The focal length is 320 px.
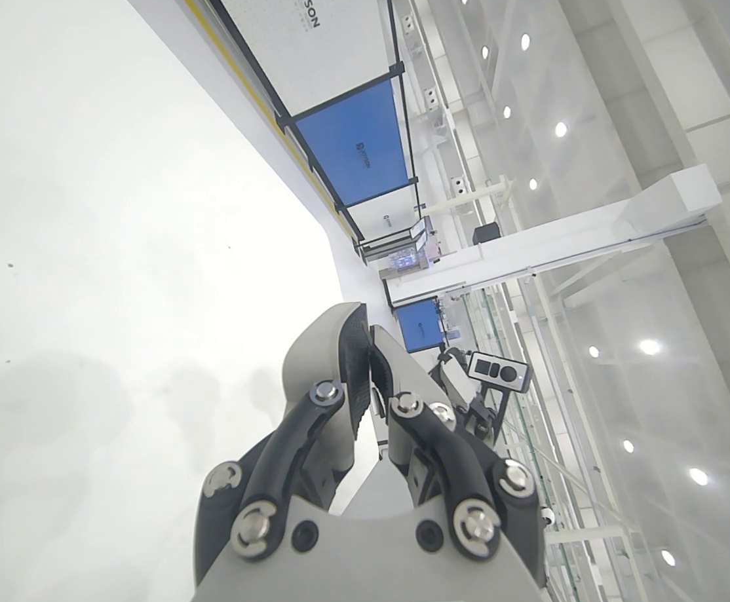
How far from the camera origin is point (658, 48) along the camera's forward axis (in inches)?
94.56

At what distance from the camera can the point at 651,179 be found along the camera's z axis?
2712 millimetres

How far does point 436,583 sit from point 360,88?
2518 millimetres

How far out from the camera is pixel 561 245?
2916 millimetres

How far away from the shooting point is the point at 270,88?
6.458ft

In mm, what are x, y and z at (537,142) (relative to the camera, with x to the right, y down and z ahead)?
(2244, -2049, 3987)

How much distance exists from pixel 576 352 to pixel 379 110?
3.922 meters

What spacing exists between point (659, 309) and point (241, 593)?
13.178 ft

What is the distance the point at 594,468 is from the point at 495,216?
3.841 m

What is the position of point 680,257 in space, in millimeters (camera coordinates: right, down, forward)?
(2862, -402, 2642)

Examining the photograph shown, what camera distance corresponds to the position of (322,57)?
1.860 m

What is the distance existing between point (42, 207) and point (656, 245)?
13.116ft

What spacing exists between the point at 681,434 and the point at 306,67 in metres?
4.466

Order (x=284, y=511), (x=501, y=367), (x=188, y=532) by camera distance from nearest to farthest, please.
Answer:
(x=284, y=511)
(x=188, y=532)
(x=501, y=367)

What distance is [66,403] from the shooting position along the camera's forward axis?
156 millimetres

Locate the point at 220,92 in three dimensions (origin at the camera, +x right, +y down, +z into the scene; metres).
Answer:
(-0.732, -1.052, 1.586)

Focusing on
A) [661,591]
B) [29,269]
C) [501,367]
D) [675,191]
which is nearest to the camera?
[29,269]

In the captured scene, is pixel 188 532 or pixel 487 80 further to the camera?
pixel 487 80

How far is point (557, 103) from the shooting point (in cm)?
354.7

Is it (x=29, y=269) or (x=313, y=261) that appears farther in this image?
(x=313, y=261)

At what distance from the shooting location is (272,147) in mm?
2042

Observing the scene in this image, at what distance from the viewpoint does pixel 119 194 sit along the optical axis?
232 millimetres

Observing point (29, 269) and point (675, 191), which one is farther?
point (675, 191)
